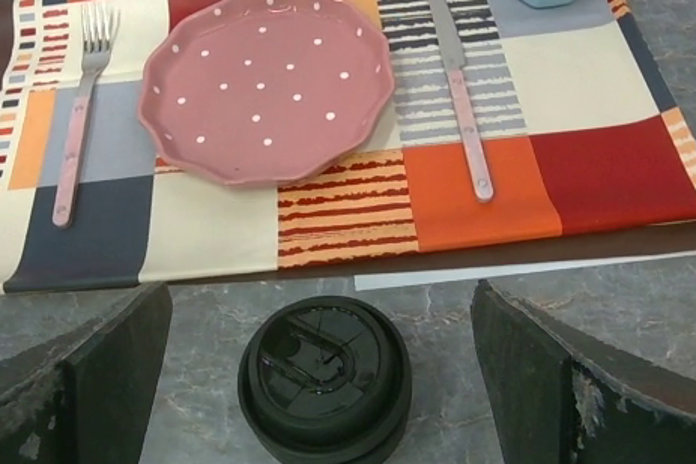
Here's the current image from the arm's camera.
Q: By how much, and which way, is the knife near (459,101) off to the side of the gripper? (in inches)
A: For the knife near (459,101): 4.0 inches right.
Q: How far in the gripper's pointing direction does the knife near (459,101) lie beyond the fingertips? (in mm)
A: 267 millimetres forward.
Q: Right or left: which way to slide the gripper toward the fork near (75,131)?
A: For the fork near (75,131), it's left.
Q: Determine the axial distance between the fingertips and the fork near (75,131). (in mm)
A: 265 millimetres more.
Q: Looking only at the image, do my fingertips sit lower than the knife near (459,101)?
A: Yes.
